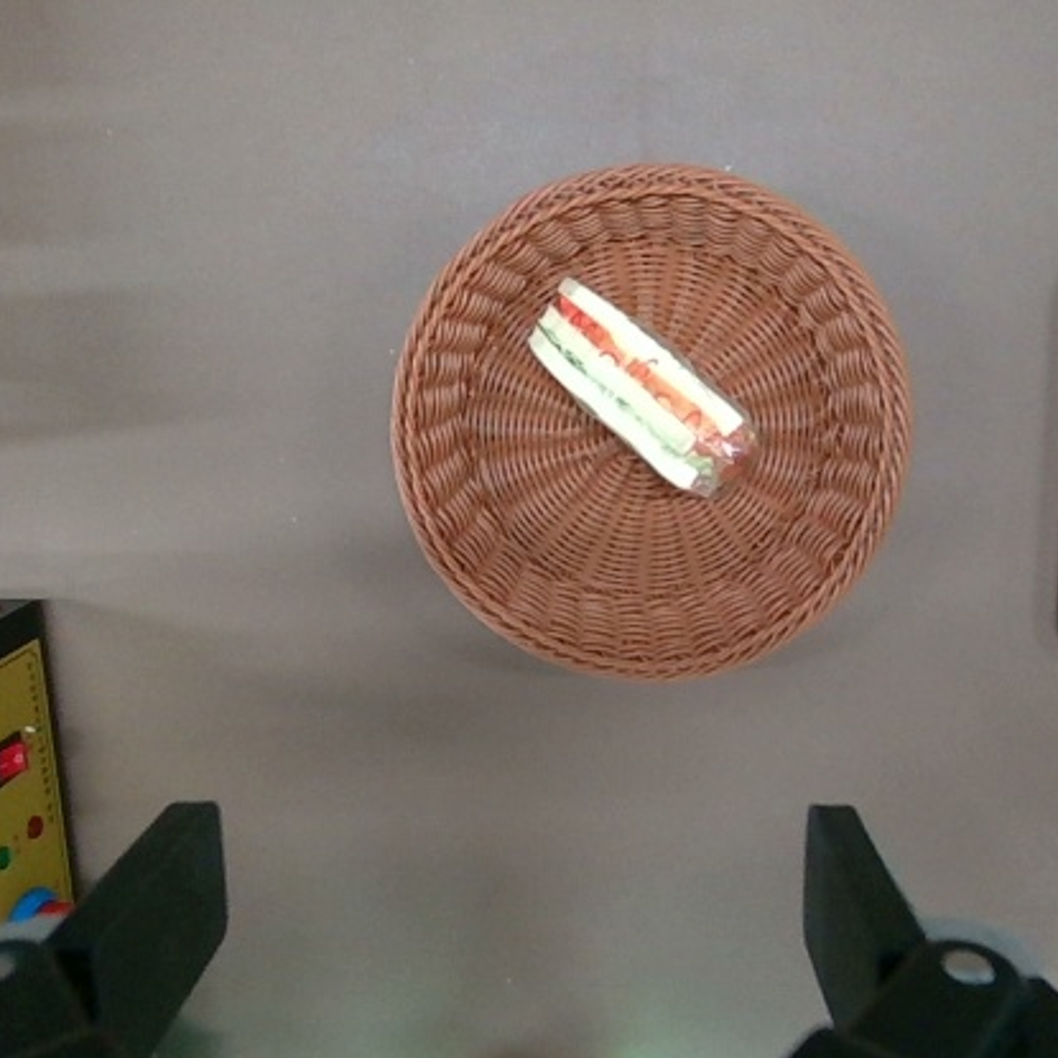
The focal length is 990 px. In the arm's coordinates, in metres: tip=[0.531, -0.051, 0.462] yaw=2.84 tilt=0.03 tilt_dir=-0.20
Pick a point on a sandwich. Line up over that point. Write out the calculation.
Sandwich: pixel (641, 388)
Spot straight below the gripper: (594, 464)
Offset right in the picture ~ 0.027 m
Offset up in the picture ~ 0.050 m
Picture right, in the arm's axes = (cos(yaw), sin(yaw)) = (cos(2.84), sin(2.84)) = (-0.955, 0.297)
Picture up, in the arm's axes = (-sin(yaw), cos(yaw)) = (-0.297, -0.955)
Move = offset right * picture right + offset up * picture up = 0.027 * (-0.955, 0.297) + 0.050 * (-0.297, -0.955) = (-0.041, -0.040) m
New position = tip + move = (0.531, -0.051) + (-0.041, -0.040) = (0.490, -0.091) m
Length of the move = sqrt((-0.041)**2 + (-0.040)**2) = 0.057 m
Lined up to begin with (within 0.02 m)? 0.057 >= 0.02, so no
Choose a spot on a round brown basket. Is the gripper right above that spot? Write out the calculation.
Round brown basket: pixel (513, 567)
Spot straight below the gripper: (594, 464)
Offset right in the picture ~ -0.051 m
Offset up in the picture ~ -0.063 m
Picture right, in the arm's axes = (cos(yaw), sin(yaw)) = (cos(2.84), sin(2.84)) = (-0.955, 0.297)
Picture up, in the arm's axes = (-sin(yaw), cos(yaw)) = (-0.297, -0.955)
Move = offset right * picture right + offset up * picture up = -0.051 * (-0.955, 0.297) + (-0.063) * (-0.297, -0.955) = (0.067, 0.045) m
New position = tip + move = (0.531, -0.051) + (0.067, 0.045) = (0.598, -0.006) m
Length of the move = sqrt(0.067**2 + 0.045**2) = 0.081 m
Lined up (within 0.02 m)? 0.081 >= 0.02, so no
